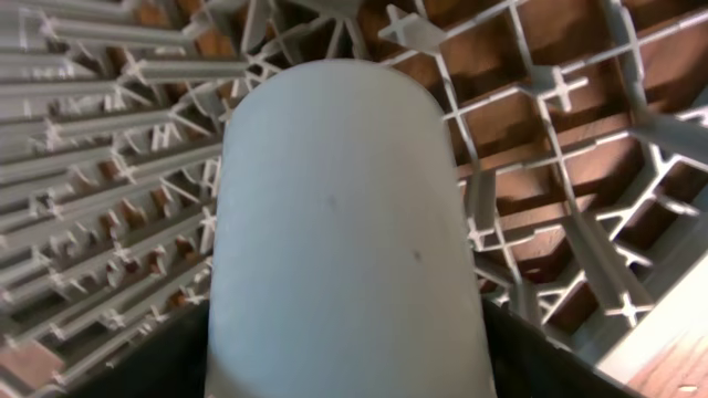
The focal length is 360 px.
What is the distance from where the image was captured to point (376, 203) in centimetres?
7.7

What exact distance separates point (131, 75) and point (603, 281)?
0.299 m

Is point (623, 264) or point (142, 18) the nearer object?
point (623, 264)

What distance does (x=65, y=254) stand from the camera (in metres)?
0.369

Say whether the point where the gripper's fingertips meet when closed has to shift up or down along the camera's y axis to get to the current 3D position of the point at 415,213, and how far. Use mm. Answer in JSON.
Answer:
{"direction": "up", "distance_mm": 31}

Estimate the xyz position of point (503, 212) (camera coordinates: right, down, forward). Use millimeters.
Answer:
(88, 9, 205)

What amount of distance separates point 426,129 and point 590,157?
13.3 centimetres

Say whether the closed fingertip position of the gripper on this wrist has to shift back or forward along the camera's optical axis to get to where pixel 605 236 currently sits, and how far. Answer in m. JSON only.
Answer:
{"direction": "forward", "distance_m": 0.060}

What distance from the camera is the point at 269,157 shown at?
0.273 ft

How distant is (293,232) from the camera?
0.074 metres

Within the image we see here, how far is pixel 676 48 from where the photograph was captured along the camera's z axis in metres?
0.156

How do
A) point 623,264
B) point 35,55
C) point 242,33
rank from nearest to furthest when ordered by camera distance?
1. point 623,264
2. point 242,33
3. point 35,55

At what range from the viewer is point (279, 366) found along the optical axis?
6.5cm

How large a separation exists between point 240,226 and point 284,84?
0.123 feet

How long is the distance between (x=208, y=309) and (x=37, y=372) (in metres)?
0.365

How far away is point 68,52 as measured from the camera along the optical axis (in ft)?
0.876

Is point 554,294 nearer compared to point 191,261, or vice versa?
point 554,294

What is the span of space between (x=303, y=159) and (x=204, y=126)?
0.631 ft

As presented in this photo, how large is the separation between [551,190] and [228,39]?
8.11 inches

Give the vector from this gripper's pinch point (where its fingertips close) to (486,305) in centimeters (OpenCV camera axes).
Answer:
(3.7, -0.6, 0.1)

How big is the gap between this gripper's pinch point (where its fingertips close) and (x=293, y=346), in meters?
0.032

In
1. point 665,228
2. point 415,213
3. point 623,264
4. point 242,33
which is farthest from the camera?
point 242,33

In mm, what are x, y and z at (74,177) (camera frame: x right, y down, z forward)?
(-242, -17, 311)

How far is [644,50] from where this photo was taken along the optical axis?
0.524 feet

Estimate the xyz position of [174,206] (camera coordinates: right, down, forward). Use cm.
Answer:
(-13.7, 0.7, 27.8)

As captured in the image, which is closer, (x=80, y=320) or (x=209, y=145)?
(x=209, y=145)

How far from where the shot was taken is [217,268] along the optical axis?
0.083 meters
